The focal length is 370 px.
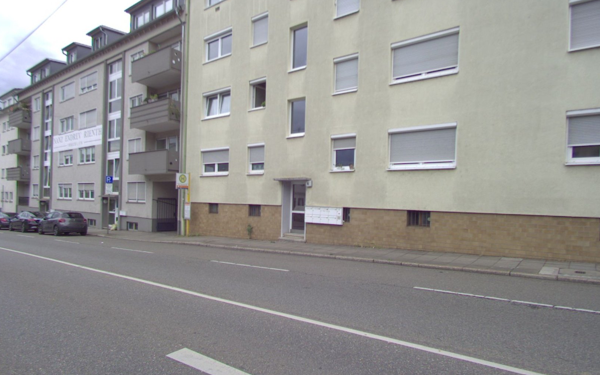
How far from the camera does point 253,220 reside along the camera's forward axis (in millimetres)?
16814

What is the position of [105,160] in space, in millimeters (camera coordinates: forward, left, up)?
(26049, 14073, 1884)

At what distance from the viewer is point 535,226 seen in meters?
10.6

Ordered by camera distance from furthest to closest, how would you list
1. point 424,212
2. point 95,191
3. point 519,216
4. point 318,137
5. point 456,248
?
1. point 95,191
2. point 318,137
3. point 424,212
4. point 456,248
5. point 519,216

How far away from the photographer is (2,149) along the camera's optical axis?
1632 inches

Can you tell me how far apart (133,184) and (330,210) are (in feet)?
50.2

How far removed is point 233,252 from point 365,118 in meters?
6.80

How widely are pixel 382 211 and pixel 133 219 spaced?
17.1 meters

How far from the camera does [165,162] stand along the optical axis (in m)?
19.6

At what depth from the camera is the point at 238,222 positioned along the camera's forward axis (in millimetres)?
17452

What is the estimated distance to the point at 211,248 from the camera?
1515 centimetres

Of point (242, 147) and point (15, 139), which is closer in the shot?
point (242, 147)

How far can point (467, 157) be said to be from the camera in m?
11.6

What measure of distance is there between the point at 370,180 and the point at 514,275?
5.68 m

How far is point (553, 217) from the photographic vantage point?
407 inches

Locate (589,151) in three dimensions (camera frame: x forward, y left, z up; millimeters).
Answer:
(10229, -7529, 894)

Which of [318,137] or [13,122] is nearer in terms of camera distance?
[318,137]

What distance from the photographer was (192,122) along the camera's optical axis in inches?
780

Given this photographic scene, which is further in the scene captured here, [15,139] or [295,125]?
[15,139]

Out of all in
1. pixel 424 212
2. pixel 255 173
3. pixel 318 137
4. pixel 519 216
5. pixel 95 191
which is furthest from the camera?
pixel 95 191

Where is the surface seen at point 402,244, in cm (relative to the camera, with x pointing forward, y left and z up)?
(1270, -343, -190)

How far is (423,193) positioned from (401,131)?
7.28 feet

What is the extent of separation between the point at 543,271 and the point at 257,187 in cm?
1105
